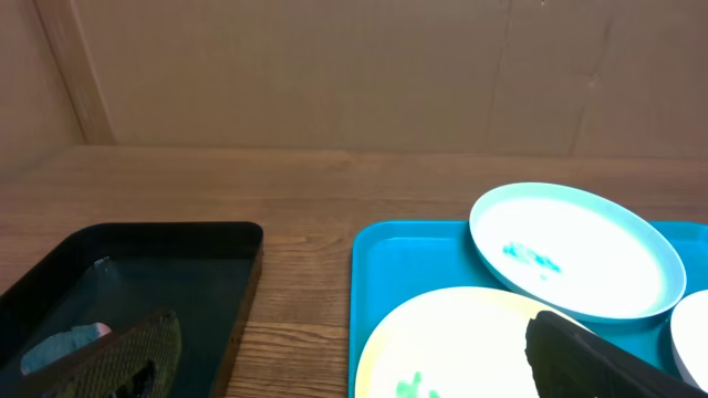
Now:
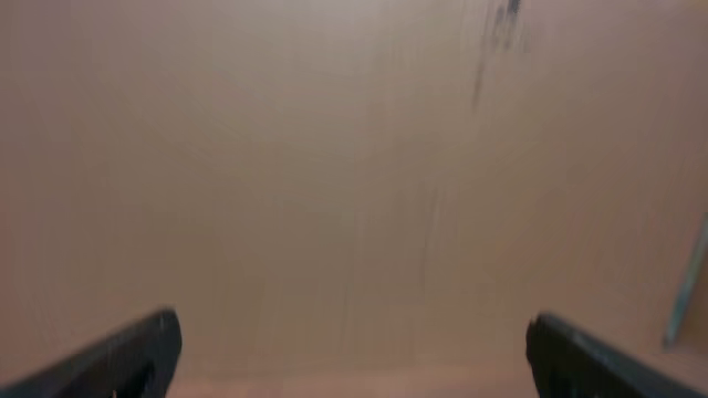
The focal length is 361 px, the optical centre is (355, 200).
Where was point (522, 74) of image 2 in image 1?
out of view
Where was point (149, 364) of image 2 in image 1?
on the gripper
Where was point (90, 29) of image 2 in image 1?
out of view
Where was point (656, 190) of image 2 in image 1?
out of view
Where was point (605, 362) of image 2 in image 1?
on the gripper
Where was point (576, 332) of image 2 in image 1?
on the gripper
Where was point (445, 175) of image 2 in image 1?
out of view
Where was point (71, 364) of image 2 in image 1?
on the gripper
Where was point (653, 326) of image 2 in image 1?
out of view
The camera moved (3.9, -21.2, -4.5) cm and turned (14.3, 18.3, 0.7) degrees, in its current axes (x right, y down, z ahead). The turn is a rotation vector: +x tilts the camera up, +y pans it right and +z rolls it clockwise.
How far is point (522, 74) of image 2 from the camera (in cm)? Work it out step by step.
Match in image 1: out of view, so can't triangulate
Depth by eye ~ 53.6 cm
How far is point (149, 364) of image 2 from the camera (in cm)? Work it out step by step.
Match in image 1: it moves with the camera, so can't triangulate
Depth by eye ~ 8.1 cm
